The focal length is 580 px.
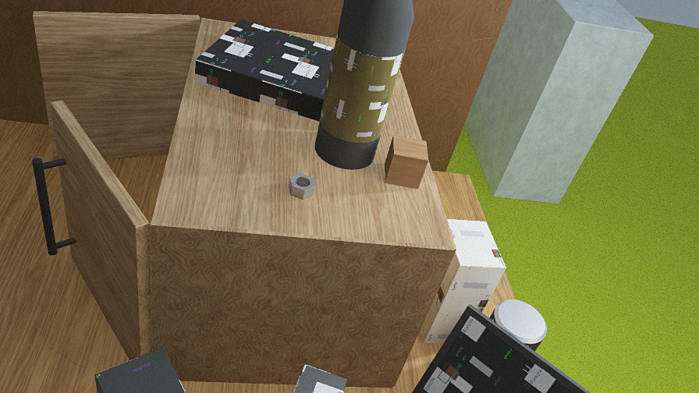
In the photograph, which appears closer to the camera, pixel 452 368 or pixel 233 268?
pixel 233 268

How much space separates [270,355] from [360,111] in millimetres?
321

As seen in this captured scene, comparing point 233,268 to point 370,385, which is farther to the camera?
point 370,385

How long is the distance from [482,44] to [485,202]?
1.66 m

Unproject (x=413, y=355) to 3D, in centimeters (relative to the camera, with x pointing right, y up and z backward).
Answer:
(9.3, -23.1, -84.4)

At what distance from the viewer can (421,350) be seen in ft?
2.80

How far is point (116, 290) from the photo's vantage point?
0.69 metres

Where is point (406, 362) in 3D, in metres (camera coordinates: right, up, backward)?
(0.082, -0.238, -0.832)

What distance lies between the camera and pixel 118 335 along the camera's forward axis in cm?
75.2

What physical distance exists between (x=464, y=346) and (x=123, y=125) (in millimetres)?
677

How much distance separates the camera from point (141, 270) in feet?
1.98

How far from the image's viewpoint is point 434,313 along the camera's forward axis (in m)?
0.83

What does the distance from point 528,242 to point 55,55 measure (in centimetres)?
216.9

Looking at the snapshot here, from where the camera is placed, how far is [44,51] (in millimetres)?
867

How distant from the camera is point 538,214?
2784 mm

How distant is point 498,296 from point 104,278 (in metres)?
0.61

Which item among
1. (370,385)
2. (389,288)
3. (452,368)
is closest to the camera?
(389,288)

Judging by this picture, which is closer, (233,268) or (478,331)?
(233,268)

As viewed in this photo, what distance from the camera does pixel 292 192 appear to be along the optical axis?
63.9cm

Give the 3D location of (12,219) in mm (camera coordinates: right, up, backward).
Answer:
(-512, -35, -886)

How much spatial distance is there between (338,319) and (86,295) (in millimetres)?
373

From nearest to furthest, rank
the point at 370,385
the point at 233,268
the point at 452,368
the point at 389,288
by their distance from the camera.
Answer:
the point at 233,268, the point at 389,288, the point at 452,368, the point at 370,385

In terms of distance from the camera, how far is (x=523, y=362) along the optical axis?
659 mm
